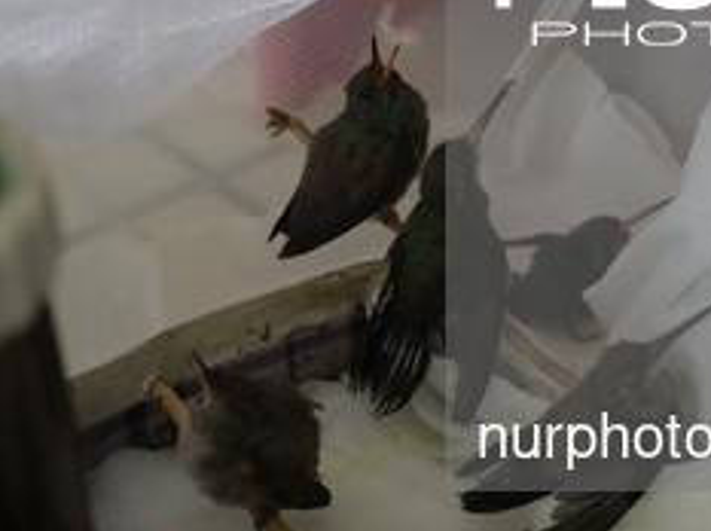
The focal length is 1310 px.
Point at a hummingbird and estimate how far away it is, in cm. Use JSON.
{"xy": [428, 291], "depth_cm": 39.9}
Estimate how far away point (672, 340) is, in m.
0.38
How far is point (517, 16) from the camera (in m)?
0.44
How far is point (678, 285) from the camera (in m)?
0.39
